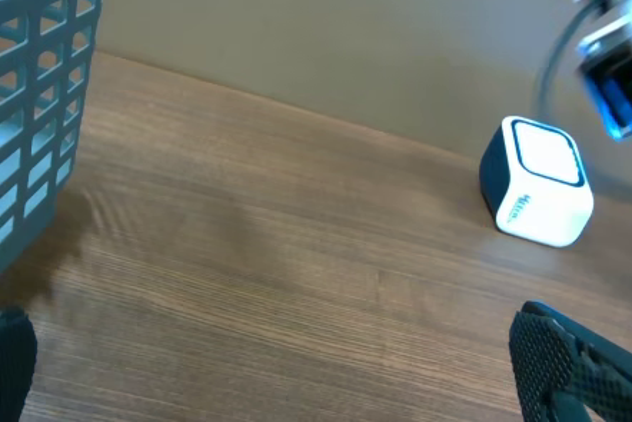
Give the horizontal offset in the image from the fingertips to the white barcode scanner. A rough figure will do. Reply in plain English.
Lining my fingers up with the white barcode scanner takes a sideways move of 26 cm right.
With 82 cm more along my pointing direction, would I still be short of the white barcode scanner? Write 1 for yes and 0 for no.
0
